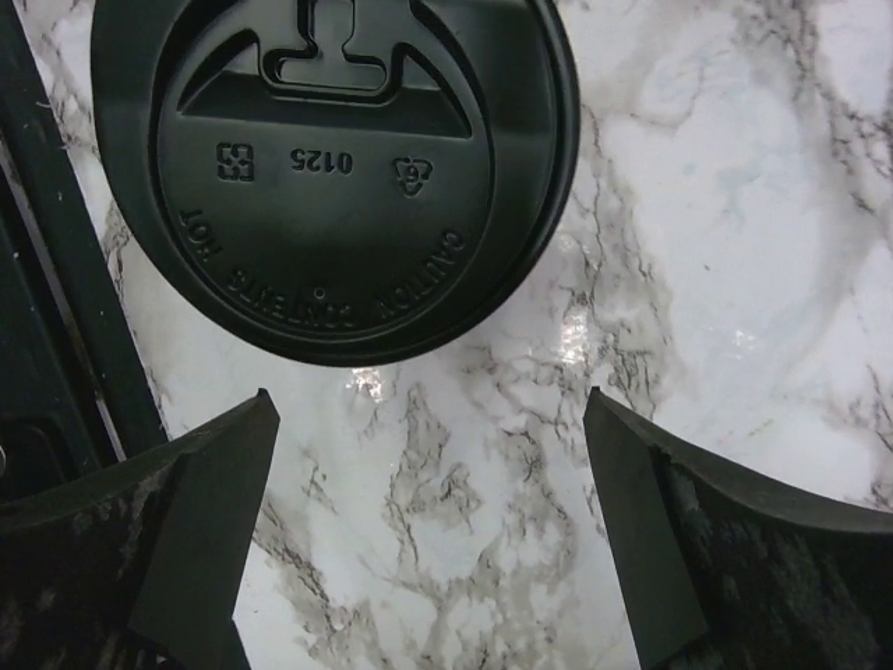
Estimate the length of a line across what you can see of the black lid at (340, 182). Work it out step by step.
Actual size: about 8.1 cm
Edge pixels: (110, 182), (569, 182)
Apparent size = 569 - 110 = 459 px
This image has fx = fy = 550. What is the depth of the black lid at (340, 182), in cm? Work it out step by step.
Depth = focal length * actual size / apparent size = 550 * 8.1 / 459 = 9.7 cm
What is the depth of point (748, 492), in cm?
8.1
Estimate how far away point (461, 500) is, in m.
0.248
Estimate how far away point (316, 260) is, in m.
0.098
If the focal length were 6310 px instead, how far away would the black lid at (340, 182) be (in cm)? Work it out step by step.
Depth = focal length * actual size / apparent size = 6310 * 8.1 / 459 = 111.4 cm
